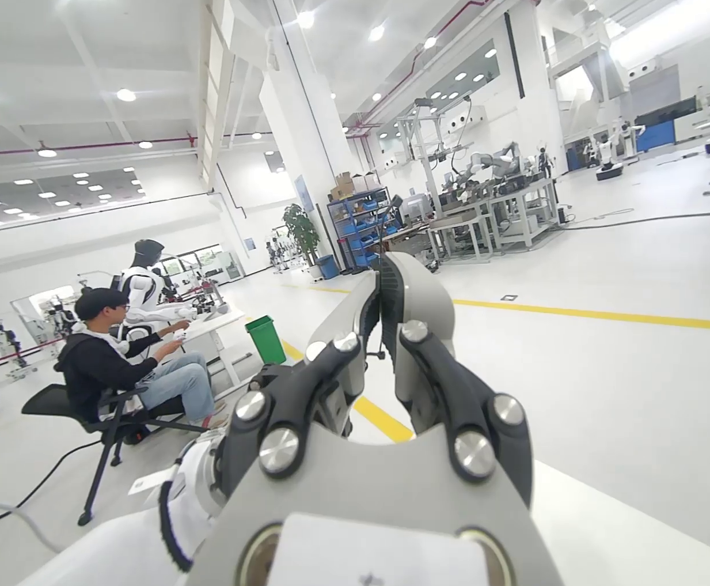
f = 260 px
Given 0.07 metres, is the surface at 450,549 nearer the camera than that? yep
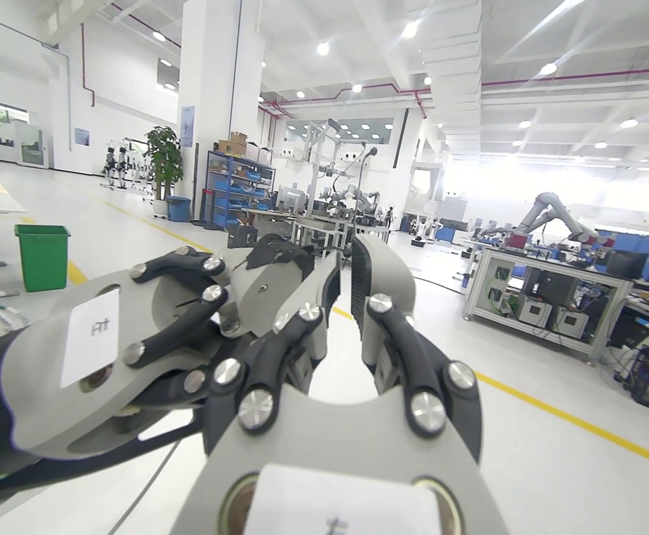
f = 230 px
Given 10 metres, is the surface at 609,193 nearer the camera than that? yep
